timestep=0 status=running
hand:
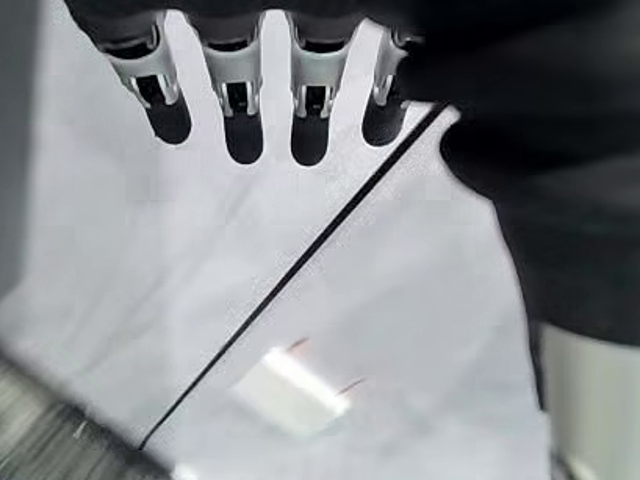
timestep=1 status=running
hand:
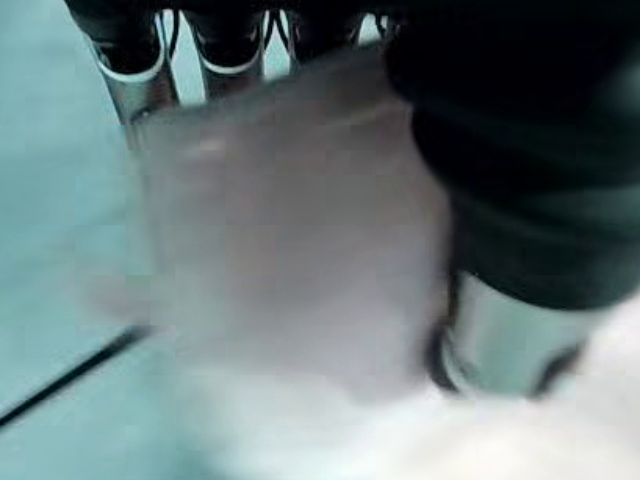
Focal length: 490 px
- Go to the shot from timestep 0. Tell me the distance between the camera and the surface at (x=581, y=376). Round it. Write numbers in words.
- eight centimetres
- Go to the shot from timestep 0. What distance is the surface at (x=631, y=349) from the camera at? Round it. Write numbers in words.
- seven centimetres
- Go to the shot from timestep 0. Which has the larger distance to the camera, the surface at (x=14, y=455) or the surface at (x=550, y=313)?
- the surface at (x=14, y=455)
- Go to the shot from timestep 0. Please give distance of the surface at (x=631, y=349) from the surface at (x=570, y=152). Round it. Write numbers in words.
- three centimetres
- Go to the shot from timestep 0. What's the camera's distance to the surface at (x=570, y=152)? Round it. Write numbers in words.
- six centimetres
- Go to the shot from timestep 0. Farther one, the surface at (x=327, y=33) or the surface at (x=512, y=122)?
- the surface at (x=327, y=33)
